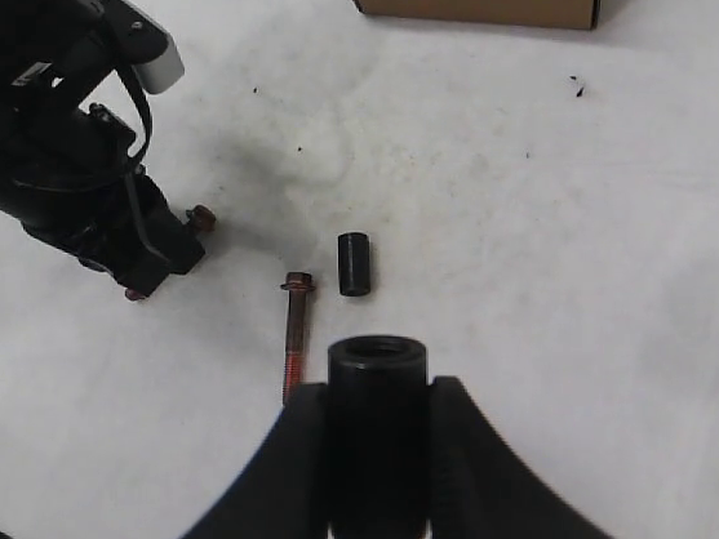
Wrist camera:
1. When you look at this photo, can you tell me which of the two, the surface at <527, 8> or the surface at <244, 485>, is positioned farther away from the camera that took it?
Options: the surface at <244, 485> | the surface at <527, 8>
the surface at <527, 8>
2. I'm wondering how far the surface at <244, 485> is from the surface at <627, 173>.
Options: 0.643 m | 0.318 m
0.318 m
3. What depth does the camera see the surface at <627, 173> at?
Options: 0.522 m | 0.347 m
0.347 m
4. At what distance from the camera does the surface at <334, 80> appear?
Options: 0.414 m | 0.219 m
0.414 m
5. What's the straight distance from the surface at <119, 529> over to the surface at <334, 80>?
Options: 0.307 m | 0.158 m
0.307 m
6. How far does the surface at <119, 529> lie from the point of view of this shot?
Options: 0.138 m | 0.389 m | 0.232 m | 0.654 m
0.389 m
